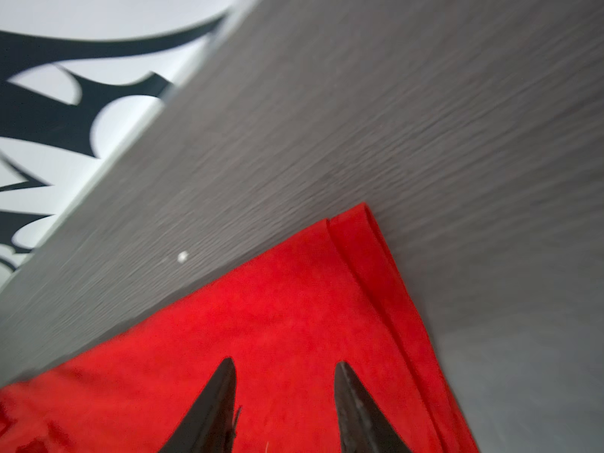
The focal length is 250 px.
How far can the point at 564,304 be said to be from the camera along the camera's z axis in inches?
3.78

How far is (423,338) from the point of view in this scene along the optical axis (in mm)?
113

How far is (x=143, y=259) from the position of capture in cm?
20.1

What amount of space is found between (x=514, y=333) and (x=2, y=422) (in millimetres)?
584

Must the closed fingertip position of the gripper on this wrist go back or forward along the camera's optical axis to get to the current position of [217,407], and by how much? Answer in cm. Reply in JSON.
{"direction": "back", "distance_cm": 2.5}

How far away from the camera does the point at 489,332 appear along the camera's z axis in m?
0.104

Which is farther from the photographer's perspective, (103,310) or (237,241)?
(103,310)

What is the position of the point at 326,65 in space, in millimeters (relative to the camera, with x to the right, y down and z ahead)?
(12, -80, 137)

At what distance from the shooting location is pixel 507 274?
103 millimetres

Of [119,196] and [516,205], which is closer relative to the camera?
[516,205]

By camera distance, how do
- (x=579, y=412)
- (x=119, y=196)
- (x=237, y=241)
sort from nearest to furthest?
(x=579, y=412) < (x=237, y=241) < (x=119, y=196)

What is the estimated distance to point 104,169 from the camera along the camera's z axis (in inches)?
10.05

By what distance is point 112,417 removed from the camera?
212 mm

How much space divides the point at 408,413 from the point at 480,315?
0.167 feet

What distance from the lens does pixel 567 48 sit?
0.321ft

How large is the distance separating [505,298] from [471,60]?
90 millimetres

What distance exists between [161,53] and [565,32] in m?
0.237

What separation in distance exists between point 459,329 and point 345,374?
0.185 feet

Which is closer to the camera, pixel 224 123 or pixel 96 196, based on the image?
pixel 224 123

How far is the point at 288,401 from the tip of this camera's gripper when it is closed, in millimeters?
58

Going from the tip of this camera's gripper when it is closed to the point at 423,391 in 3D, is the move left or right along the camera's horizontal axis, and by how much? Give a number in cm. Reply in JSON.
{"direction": "right", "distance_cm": 5.9}

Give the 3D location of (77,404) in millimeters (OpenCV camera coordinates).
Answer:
(-226, 167, 238)

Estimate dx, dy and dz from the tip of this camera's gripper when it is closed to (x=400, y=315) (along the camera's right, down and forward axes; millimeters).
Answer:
(51, -14, 23)

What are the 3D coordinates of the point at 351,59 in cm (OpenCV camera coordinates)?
(2.4, -8.0, 13.1)

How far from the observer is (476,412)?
0.106 metres

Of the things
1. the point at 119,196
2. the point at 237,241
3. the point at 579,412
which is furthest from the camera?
the point at 119,196

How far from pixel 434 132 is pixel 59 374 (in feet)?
1.308
